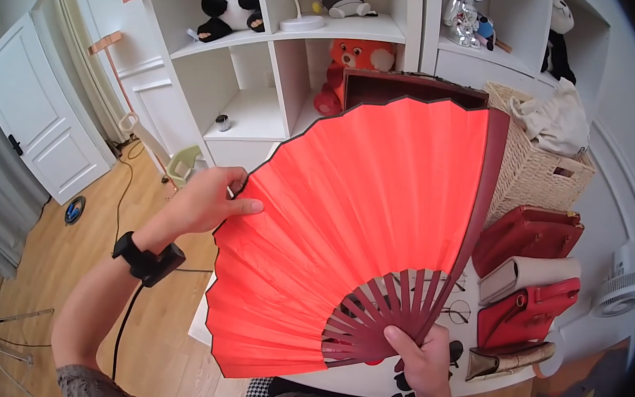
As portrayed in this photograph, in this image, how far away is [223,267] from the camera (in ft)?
1.095

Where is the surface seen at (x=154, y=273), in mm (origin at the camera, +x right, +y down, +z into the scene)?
(-199, 95, 247)

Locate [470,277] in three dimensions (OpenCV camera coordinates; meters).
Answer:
(0.358, 0.180, 0.472)

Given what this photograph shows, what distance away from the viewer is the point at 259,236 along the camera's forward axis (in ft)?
1.003

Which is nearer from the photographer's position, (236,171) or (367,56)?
(236,171)

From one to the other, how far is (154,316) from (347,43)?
5.062 ft

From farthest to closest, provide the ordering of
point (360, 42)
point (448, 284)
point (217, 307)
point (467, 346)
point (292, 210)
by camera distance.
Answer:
point (360, 42) > point (467, 346) > point (217, 307) > point (292, 210) > point (448, 284)

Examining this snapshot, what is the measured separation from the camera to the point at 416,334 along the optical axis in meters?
0.239

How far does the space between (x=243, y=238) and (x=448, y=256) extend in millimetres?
252

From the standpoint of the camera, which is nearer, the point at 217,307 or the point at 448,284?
the point at 448,284

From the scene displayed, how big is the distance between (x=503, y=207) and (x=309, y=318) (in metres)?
0.493

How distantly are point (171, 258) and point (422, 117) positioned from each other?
0.351 m

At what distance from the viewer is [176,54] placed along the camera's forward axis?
1.896ft

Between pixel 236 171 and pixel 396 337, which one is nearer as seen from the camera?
pixel 396 337

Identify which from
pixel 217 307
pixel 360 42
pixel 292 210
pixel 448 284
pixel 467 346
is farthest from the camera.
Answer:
pixel 360 42

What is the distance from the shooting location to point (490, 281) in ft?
1.370

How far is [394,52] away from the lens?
0.647m

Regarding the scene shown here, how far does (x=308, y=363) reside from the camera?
0.285 metres

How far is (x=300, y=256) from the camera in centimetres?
28.9

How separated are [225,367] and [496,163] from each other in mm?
484

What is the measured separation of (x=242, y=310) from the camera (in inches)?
12.35

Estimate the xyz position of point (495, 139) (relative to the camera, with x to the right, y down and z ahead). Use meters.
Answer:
(0.205, -0.064, 0.222)

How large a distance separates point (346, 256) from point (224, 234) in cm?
16.7
